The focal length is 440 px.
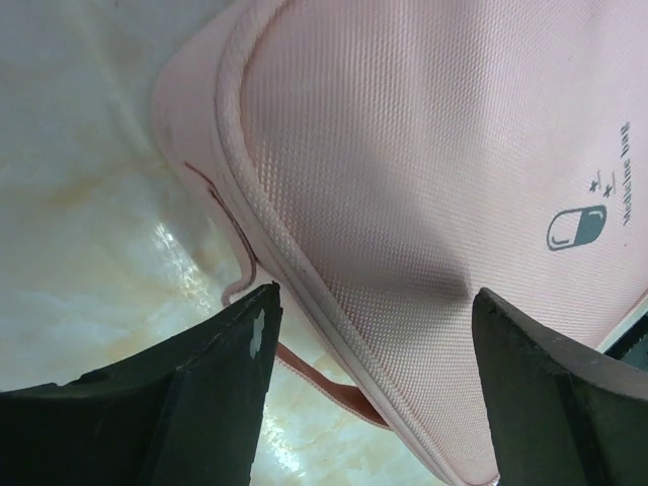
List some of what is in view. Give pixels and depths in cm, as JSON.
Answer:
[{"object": "kit", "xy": [422, 152], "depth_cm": 12.7}]

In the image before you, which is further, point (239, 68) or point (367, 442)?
point (367, 442)

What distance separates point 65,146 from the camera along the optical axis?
0.17 m

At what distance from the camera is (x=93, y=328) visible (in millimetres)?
195

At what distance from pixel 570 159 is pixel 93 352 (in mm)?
211

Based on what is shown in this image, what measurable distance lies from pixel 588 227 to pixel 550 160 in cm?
4.0

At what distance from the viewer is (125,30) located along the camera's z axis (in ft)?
0.54

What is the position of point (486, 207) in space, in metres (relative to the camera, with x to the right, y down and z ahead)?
(0.055, -0.012, 0.141)

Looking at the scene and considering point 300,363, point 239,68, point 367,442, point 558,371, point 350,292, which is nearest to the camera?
point 558,371

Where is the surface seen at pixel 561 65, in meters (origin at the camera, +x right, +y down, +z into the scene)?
(0.082, -0.061, 0.142)

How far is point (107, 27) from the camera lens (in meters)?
0.16

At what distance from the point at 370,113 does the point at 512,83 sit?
5.3 centimetres

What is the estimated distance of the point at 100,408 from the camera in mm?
58

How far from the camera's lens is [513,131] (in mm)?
139

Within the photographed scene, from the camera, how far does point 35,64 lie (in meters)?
0.16

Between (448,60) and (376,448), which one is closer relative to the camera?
(448,60)

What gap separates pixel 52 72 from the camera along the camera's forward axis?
0.16 m

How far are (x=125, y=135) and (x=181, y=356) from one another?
0.12m
